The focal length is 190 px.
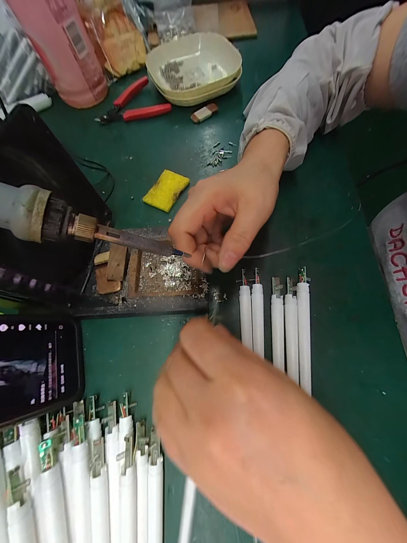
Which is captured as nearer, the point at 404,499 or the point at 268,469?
the point at 268,469

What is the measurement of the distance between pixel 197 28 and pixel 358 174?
48.7 cm

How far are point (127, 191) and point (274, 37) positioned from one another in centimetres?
51.2

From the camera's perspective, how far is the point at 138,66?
35.9 centimetres

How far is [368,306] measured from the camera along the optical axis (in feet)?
0.642

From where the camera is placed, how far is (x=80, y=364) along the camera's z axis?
187mm

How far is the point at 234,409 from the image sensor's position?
8.7 centimetres

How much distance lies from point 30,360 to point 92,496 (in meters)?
0.111

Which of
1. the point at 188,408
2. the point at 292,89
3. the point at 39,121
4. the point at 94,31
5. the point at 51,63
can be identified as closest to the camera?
the point at 188,408

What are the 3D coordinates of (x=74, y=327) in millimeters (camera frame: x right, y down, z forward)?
(-131, 57, 197)

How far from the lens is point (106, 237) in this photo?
102 mm

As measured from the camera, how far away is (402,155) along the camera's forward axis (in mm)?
334

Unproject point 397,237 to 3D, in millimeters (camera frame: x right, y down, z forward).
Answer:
(211, -37, 212)

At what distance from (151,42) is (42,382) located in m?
0.563

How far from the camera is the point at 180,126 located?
12.03 inches

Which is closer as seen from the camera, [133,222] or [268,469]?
[268,469]

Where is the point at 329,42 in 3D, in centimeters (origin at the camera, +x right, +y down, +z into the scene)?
(14.6, -26.4, 22.5)

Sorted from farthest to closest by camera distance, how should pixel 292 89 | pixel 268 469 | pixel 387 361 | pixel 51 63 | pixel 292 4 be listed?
pixel 292 4 > pixel 51 63 > pixel 292 89 > pixel 387 361 > pixel 268 469

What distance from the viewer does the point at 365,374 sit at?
0.577 feet

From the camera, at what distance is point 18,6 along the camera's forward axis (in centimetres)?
22.4

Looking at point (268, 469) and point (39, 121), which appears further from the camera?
point (39, 121)

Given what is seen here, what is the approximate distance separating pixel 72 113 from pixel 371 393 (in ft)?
1.801

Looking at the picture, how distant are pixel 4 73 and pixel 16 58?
3.4 centimetres
